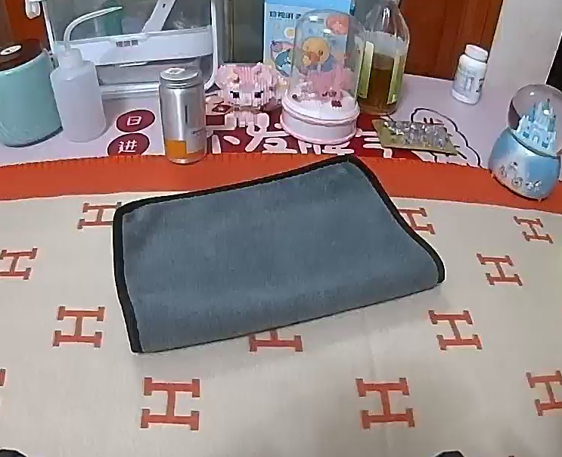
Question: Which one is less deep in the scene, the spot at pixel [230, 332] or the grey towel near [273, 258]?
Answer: The nearer one is the spot at pixel [230, 332].

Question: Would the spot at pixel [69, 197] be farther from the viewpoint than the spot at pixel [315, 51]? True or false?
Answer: false

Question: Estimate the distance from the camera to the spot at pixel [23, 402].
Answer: It's roughly 32.0 cm from the lens.

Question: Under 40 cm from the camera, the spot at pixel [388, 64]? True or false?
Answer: false

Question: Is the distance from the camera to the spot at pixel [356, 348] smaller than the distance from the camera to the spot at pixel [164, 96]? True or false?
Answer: true

